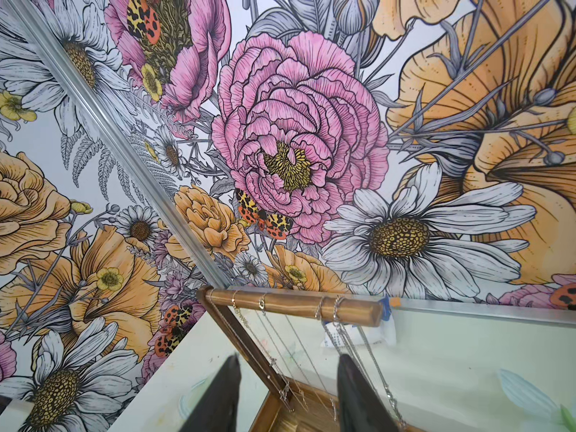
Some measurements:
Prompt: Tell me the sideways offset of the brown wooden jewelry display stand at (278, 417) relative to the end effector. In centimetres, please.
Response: Left: 1.7 centimetres

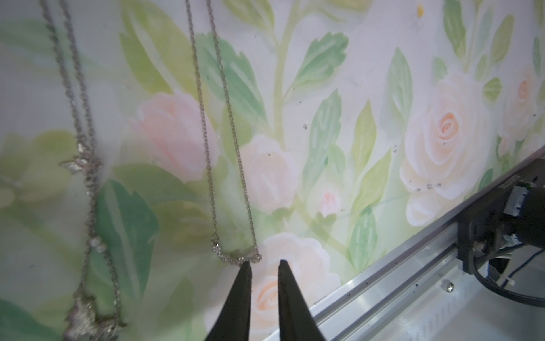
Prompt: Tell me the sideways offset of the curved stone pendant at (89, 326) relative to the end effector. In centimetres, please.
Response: Left: 7.8 centimetres

